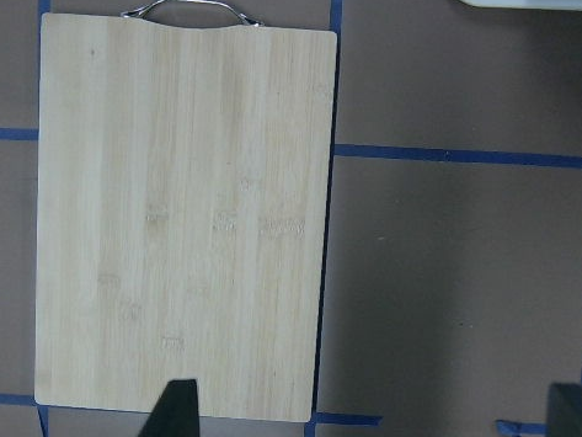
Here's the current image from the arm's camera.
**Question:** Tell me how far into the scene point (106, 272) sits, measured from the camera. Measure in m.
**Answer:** 0.489 m

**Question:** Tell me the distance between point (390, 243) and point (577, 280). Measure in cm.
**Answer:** 16.2 cm

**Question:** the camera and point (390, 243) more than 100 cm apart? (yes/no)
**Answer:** no

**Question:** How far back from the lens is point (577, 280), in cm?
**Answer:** 48.0 cm

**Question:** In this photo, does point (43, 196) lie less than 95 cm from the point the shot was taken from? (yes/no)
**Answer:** yes

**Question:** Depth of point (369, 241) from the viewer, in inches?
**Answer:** 19.2 in

